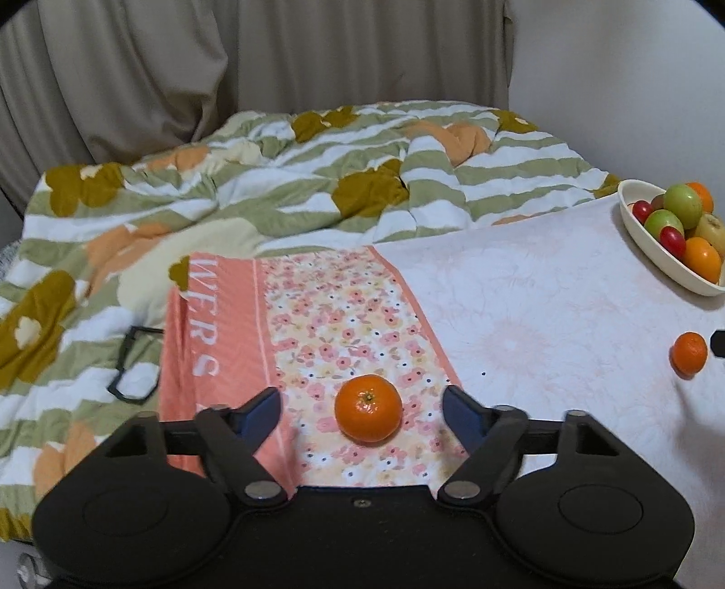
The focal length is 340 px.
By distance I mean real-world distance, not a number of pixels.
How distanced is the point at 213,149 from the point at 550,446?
1.01 m

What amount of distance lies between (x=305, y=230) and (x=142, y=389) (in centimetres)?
39.2

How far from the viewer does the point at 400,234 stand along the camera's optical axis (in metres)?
0.53

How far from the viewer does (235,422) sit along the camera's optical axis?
0.11 metres

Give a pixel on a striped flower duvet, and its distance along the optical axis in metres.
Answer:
(317,181), 0.675 metres

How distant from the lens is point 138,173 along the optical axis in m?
0.65

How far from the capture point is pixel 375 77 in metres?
1.07

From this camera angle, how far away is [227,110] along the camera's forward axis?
0.99 metres

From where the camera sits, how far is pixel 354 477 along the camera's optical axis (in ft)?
0.57

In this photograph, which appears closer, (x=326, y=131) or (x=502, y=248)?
(x=502, y=248)

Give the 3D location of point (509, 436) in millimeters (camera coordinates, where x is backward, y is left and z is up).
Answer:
(-84, -41, -34)

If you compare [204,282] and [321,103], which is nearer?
[204,282]

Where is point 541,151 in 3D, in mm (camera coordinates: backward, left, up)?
(-774, -498, 460)

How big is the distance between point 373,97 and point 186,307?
125.1cm

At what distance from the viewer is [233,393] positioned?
0.681 ft

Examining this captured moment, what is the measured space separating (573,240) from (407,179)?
0.41 m

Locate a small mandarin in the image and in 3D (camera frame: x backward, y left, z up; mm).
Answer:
(367, 413), at (-171, -2, -51)

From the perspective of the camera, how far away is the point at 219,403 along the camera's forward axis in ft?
0.66

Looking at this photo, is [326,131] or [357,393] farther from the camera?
[326,131]
